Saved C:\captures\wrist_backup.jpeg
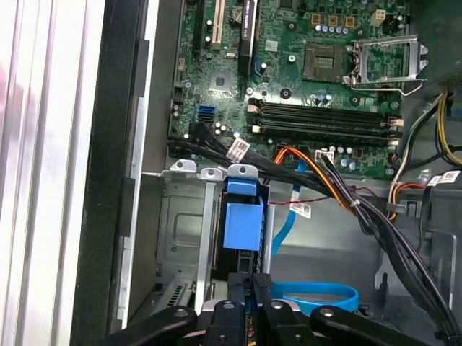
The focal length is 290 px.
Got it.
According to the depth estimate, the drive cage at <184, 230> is 32.1 centimetres from the camera.
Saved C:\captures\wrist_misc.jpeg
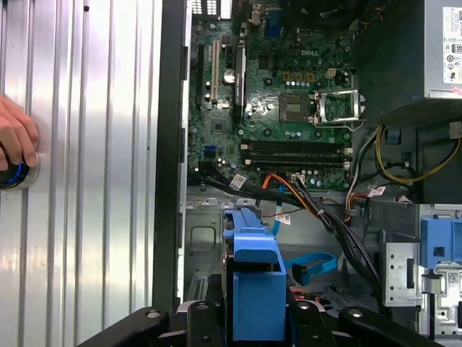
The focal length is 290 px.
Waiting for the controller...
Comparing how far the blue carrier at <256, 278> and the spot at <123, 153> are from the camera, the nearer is the blue carrier at <256, 278>.
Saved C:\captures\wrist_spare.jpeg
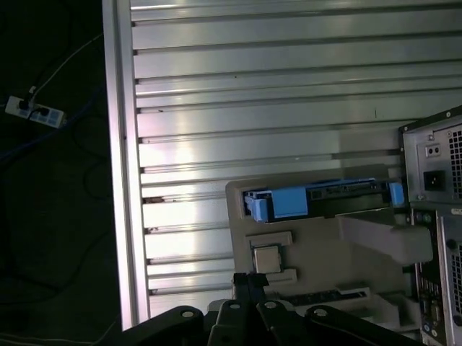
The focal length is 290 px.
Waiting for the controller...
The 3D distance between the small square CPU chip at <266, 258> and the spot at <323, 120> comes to 19.9 centimetres.
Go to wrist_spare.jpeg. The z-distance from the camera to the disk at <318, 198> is 22.5 centimetres.
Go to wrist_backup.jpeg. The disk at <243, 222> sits 16.5 centimetres from the camera.
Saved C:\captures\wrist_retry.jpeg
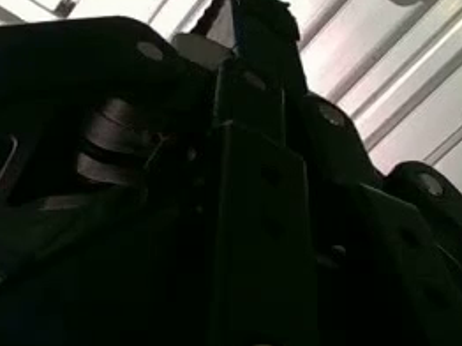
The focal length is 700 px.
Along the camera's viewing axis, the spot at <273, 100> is 12.0 centimetres out.
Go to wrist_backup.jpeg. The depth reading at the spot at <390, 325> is 28.9 centimetres.
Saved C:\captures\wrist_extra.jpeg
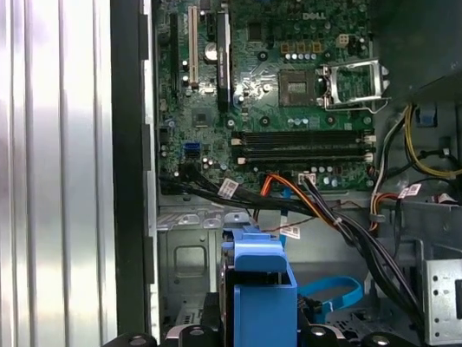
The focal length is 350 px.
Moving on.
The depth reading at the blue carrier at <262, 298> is 11.3 centimetres.
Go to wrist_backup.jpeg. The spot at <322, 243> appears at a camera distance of 32.2 centimetres.
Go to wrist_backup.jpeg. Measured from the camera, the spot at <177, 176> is 17.8 centimetres away.
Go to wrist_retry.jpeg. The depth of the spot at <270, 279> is 7.8 centimetres.
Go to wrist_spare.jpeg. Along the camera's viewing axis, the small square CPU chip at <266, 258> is 35.6 centimetres out.
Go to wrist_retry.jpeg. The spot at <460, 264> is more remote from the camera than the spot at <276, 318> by 3.9 centimetres.
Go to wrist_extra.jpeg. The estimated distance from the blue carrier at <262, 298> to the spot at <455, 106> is 41.0 centimetres.
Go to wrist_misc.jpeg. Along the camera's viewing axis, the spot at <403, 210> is 29.9 centimetres out.
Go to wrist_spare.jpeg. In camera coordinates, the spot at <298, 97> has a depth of 38.9 centimetres.
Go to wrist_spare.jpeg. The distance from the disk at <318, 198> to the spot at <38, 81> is 140.0 centimetres.
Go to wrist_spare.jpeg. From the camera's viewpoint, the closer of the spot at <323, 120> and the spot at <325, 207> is the spot at <325, 207>.
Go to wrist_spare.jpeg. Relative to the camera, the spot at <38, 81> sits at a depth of 121.8 centimetres.
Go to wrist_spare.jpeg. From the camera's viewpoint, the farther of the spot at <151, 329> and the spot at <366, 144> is the spot at <366, 144>.
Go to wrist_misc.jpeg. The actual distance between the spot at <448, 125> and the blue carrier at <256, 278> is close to 38.8 centimetres.
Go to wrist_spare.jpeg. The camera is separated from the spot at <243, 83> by 38.8 centimetres.
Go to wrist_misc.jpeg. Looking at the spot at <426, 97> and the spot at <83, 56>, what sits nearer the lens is the spot at <426, 97>.
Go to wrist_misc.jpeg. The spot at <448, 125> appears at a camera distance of 36.7 centimetres.
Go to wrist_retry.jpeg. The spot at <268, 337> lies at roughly 7.1 centimetres from the camera.
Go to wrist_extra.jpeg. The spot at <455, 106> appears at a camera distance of 40.9 centimetres.
